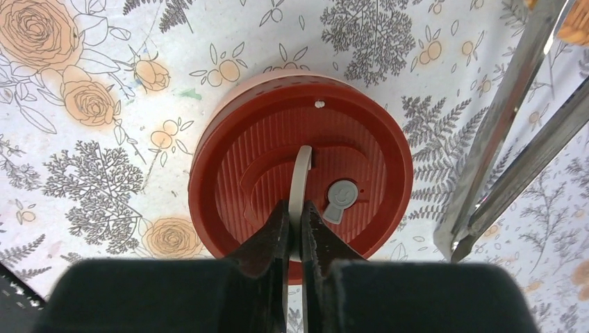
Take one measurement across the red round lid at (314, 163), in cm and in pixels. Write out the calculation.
Physical size ≈ 10.7 cm
Endpoints: (193, 163), (411, 164)
Size in the image = √((411 - 193)² + (164 - 163)²) = 218 px
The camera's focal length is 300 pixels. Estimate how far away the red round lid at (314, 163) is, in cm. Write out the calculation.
Distance from the camera = focal length × physical size / size in the image = 300 × 10.7 / 218 = 14.7 cm
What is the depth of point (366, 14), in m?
0.179
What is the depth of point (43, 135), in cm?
17.5
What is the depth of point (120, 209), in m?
0.203
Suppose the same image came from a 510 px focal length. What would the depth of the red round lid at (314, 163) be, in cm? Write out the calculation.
Distance from the camera = focal length × physical size / size in the image = 510 × 10.7 / 218 = 25.0 cm
